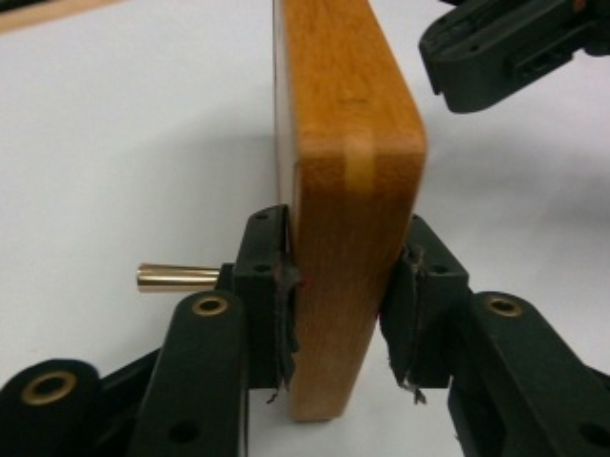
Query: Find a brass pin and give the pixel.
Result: 178,277
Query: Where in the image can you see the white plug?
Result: I don't see a white plug.
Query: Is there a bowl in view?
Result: No.
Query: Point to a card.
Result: No card in view, so I can't say.
